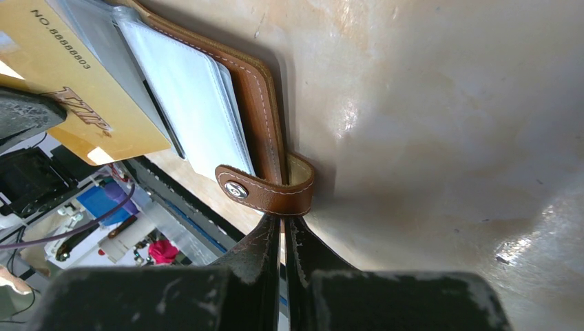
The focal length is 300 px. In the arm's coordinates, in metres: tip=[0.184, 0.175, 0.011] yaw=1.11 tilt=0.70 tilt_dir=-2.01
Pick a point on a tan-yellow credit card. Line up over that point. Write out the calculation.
Tan-yellow credit card: pixel (49, 65)
Where the gripper would land: (287, 205)
Gap right in the image ≈ -0.096 m
Gap up in the image ≈ 0.058 m
Image right, in the arm's axes = (cos(yaw), sin(yaw)) = (cos(1.11), sin(1.11)) = (0.445, 0.896)
Image up, in the arm's axes = (-sin(yaw), cos(yaw)) = (-0.896, 0.445)
Move = gap right * image right + gap up * image up = -0.096 * (0.445, 0.896) + 0.058 * (-0.896, 0.445) = (-0.095, -0.060) m
Goal = tip + move = (0.184, 0.175) + (-0.095, -0.060) = (0.089, 0.115) m
Length of the move = sqrt((-0.095)^2 + (-0.060)^2) = 0.112 m
Lined up to begin with (within 0.02 m)? 0.112 >= 0.02, so no
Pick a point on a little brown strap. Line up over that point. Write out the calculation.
Little brown strap: pixel (284, 200)
Where the gripper would land: (287, 205)
Gap right in the image ≈ 0.013 m
Gap up in the image ≈ 0.035 m
Image right, in the arm's axes = (cos(yaw), sin(yaw)) = (cos(1.11), sin(1.11)) = (0.445, 0.896)
Image up, in the arm's axes = (-sin(yaw), cos(yaw)) = (-0.896, 0.445)
Move = gap right * image right + gap up * image up = 0.013 * (0.445, 0.896) + 0.035 * (-0.896, 0.445) = (-0.026, 0.027) m
Goal = tip + move = (0.184, 0.175) + (-0.026, 0.027) = (0.158, 0.202) m
Length of the move = sqrt((-0.026)^2 + 0.027^2) = 0.037 m
Lined up to begin with (within 0.02 m)? 0.037 >= 0.02, so no
